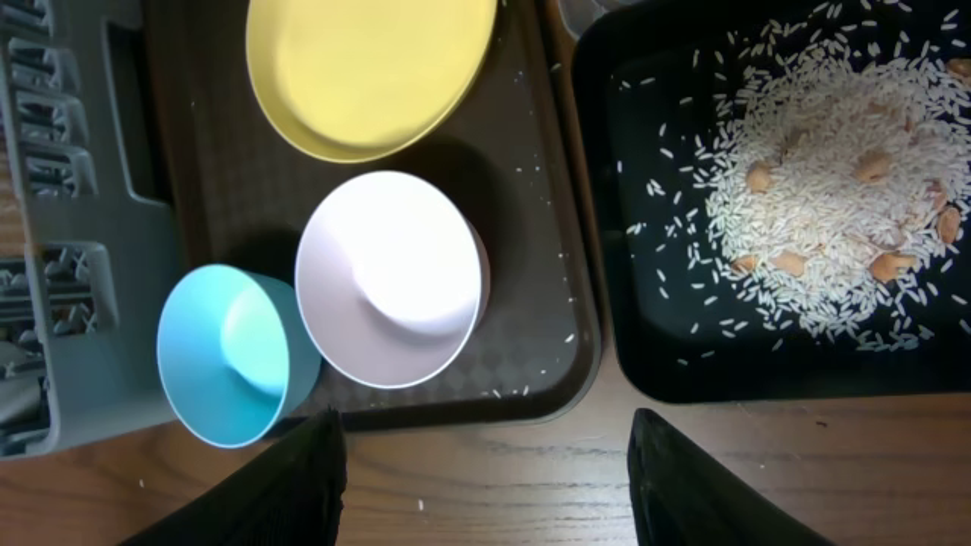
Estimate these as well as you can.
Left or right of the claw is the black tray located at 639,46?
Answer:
right
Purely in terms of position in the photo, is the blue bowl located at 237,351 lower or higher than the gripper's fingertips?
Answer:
higher
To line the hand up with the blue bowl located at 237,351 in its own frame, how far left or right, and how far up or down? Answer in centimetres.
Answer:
18.4 left; 13.6 down
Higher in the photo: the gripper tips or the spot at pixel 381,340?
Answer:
the spot at pixel 381,340
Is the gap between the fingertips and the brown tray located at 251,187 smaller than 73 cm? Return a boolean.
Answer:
true
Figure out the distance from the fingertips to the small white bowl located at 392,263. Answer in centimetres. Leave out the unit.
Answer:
23.0
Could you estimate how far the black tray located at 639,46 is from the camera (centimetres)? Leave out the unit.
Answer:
25.1
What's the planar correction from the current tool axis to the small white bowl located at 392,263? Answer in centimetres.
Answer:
5.8 left; 5.5 down
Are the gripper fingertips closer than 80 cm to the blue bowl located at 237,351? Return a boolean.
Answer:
true
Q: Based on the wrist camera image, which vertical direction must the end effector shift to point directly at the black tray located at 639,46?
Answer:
up
